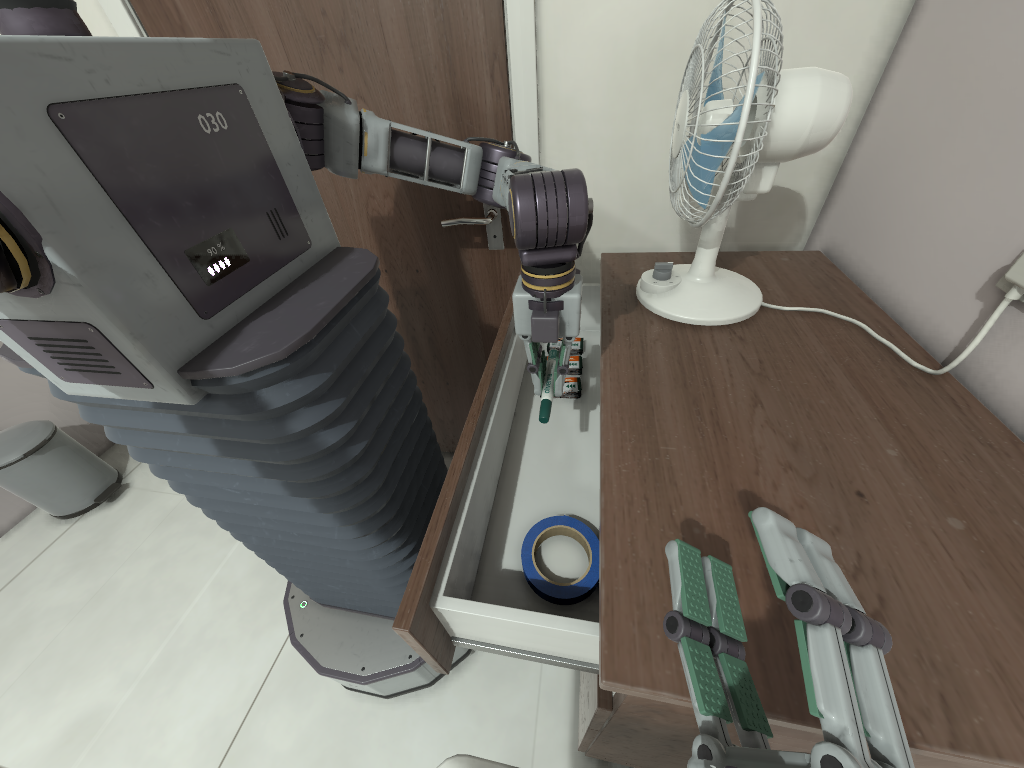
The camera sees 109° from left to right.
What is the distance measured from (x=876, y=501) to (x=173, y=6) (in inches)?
56.37

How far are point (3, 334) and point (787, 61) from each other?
1154 mm

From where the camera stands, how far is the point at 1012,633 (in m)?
0.280

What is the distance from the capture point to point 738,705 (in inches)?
7.73

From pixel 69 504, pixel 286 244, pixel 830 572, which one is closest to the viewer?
pixel 830 572

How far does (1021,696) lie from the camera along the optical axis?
254 mm

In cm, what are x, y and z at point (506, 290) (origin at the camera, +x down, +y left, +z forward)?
(-26.8, 1.6, 105.2)

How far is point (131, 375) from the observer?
0.373m

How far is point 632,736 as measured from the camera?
528 millimetres

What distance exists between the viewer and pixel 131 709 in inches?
41.72

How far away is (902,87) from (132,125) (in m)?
1.034

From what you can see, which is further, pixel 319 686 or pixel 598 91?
pixel 319 686

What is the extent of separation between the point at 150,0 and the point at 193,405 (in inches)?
37.33

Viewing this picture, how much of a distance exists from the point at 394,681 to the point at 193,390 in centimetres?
88.0

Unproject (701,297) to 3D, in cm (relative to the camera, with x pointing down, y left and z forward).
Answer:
(-14.6, -32.1, 62.0)

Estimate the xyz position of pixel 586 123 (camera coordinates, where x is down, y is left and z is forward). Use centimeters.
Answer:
(-53.6, -15.3, 75.5)

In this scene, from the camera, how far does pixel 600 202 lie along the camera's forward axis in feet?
2.787

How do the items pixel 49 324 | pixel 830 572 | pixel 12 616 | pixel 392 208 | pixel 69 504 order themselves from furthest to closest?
pixel 69 504
pixel 12 616
pixel 392 208
pixel 49 324
pixel 830 572

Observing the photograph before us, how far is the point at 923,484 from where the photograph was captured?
0.373 m

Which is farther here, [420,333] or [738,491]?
[420,333]

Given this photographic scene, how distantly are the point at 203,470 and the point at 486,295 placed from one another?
0.762 m

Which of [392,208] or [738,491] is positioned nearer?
[738,491]

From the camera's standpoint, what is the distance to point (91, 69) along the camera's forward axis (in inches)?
11.77
